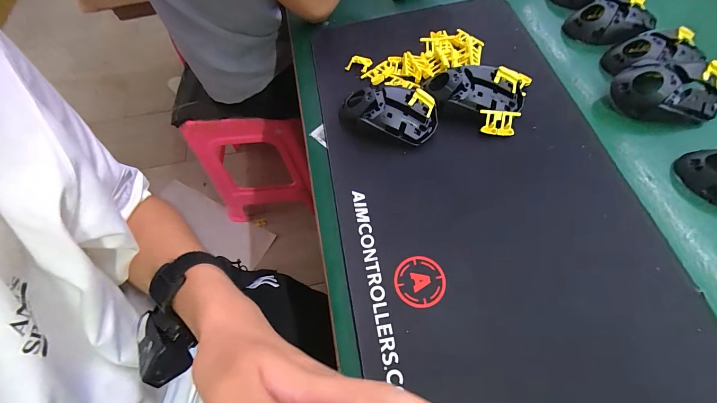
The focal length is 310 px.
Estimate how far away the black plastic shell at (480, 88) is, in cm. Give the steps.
Opposite edges: (424, 89), (522, 90)
Actual size ≈ 11.5 cm
Size in the image = √((522 − 424)² + (90 − 89)²) = 98 px
Depth = focal length × actual size / size in the image = 310 × 11.5 / 98 = 36.4 cm
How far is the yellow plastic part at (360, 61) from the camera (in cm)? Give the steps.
Opposite edges: (344, 68), (372, 63)
Actual size ≈ 3.9 cm
Size in the image = √((372 − 344)² + (68 − 63)²) = 28 px
Depth = focal length × actual size / size in the image = 310 × 3.9 / 28 = 43.2 cm
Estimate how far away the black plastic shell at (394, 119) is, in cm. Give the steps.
Opposite edges: (346, 98), (436, 129)
Actual size ≈ 11.3 cm
Size in the image = √((436 − 346)² + (129 − 98)²) = 95 px
Depth = focal length × actual size / size in the image = 310 × 11.3 / 95 = 36.9 cm
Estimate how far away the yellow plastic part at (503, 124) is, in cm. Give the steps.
Opposite edges: (480, 111), (521, 114)
Actual size ≈ 4.7 cm
Size in the image = √((521 − 480)² + (114 − 111)²) = 41 px
Depth = focal length × actual size / size in the image = 310 × 4.7 / 41 = 35.5 cm
